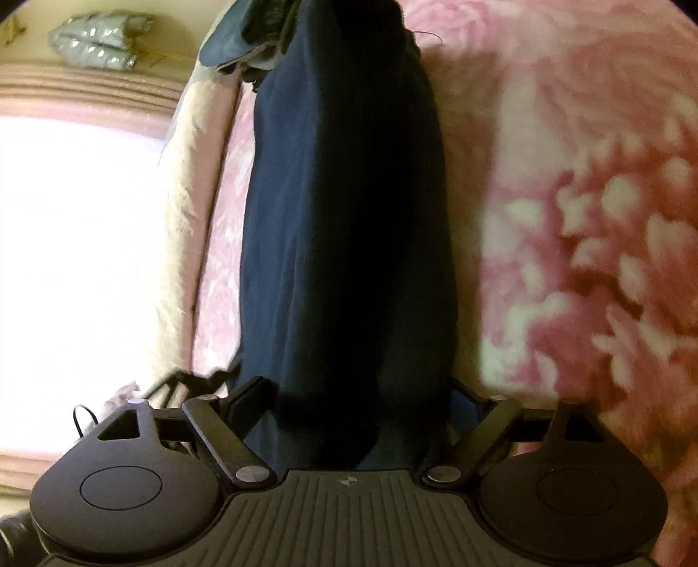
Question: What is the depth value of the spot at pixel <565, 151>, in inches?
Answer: 3.6 in.

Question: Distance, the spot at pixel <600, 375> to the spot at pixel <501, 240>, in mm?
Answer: 65 mm.

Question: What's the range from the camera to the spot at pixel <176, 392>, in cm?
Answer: 26.8 cm.

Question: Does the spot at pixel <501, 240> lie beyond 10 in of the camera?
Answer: No.

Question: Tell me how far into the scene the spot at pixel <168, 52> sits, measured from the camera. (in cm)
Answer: 135.7 cm.

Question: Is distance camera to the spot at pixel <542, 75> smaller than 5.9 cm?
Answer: No.

